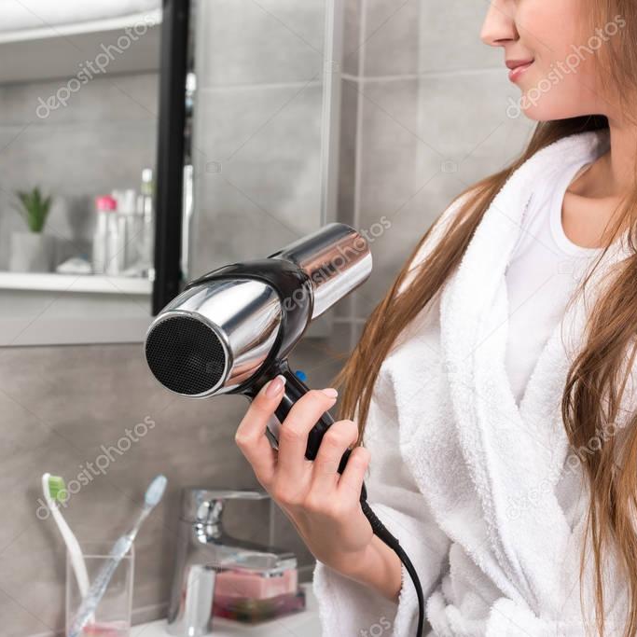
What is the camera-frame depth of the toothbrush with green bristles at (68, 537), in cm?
94.7
